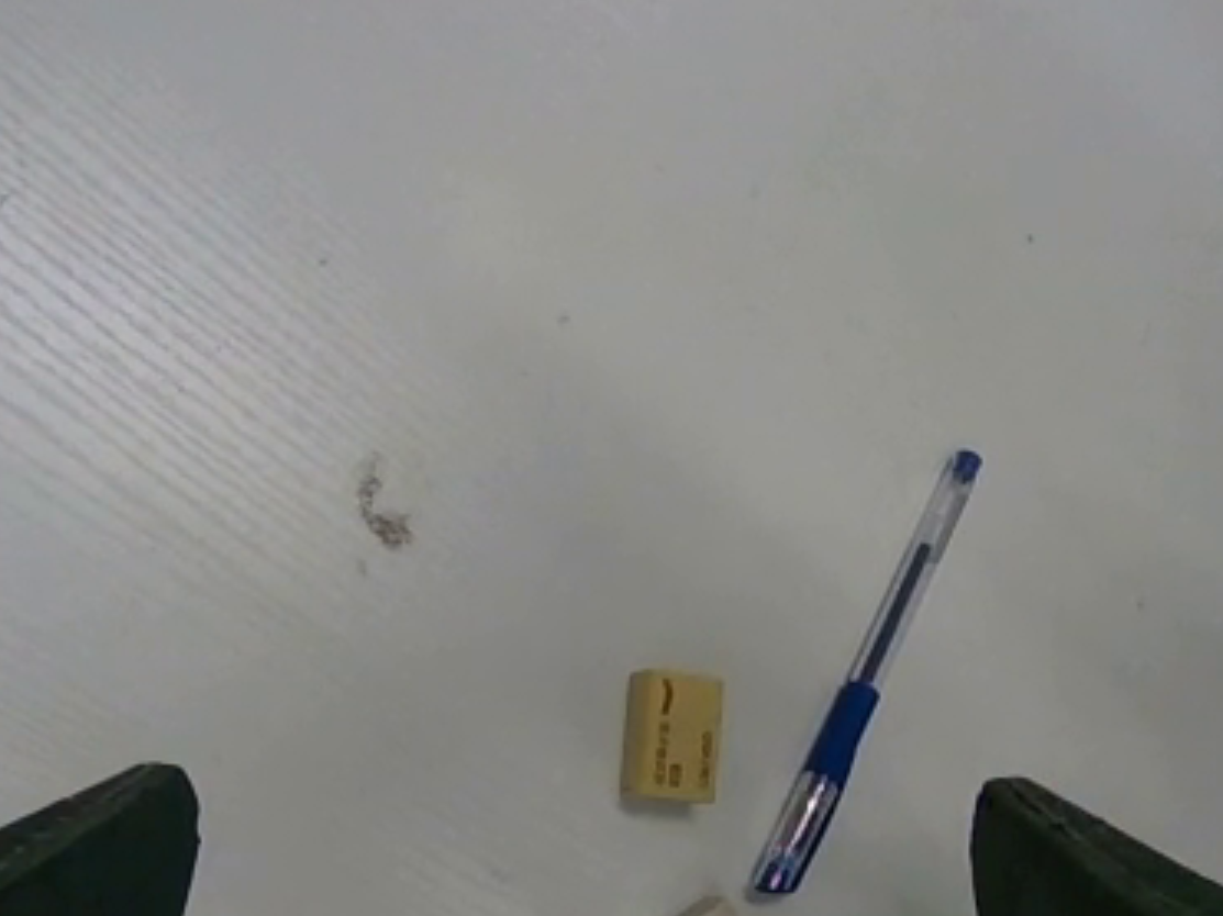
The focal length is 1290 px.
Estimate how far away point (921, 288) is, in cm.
38.8
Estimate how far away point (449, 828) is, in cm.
30.4
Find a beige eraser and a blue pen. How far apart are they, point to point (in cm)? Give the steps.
Beige eraser: at (677, 710), depth ≈ 32.2 cm
Blue pen: at (815, 792), depth ≈ 34.6 cm
Offset in the image plane ≈ 4.5 cm
Depth offset = 34.6 − 32.2 = 2.4 cm
Total distance = √(offset in the image plane² + depth offset²) = √(4.5² + 2.4²) = 5.1 cm
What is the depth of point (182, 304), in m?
0.286
